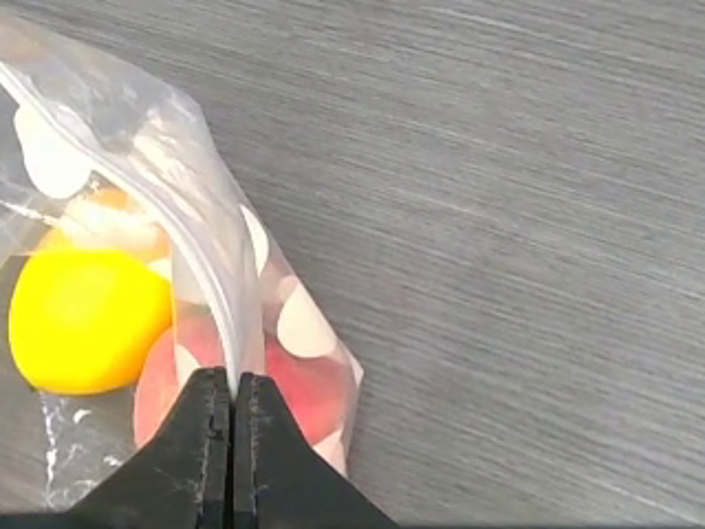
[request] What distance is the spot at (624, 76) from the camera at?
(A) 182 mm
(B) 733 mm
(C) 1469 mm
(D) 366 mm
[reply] D
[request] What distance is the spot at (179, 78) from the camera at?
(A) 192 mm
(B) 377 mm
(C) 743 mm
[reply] B
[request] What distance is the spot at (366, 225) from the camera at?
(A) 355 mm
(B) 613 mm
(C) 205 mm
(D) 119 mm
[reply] A
